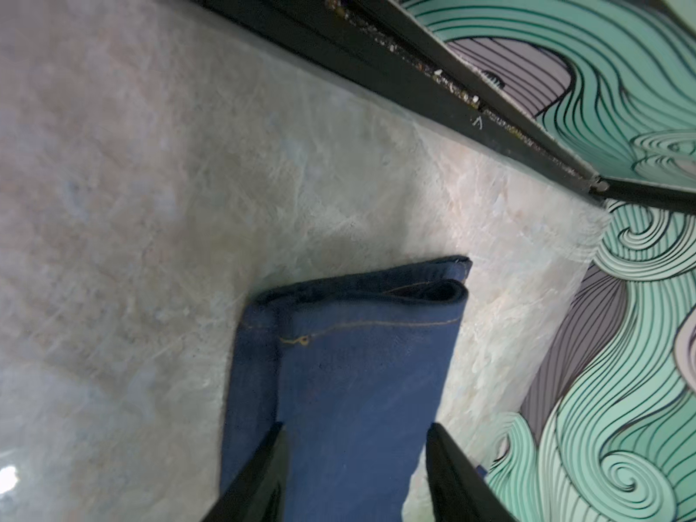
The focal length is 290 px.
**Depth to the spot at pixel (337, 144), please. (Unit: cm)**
11.5 cm.

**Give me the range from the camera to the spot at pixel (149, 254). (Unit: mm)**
90 mm.

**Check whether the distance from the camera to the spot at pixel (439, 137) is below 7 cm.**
No.

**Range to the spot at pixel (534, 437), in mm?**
602 mm.

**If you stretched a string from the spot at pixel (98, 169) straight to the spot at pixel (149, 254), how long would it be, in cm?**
2.4 cm.

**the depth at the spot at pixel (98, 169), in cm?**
7.7 cm.

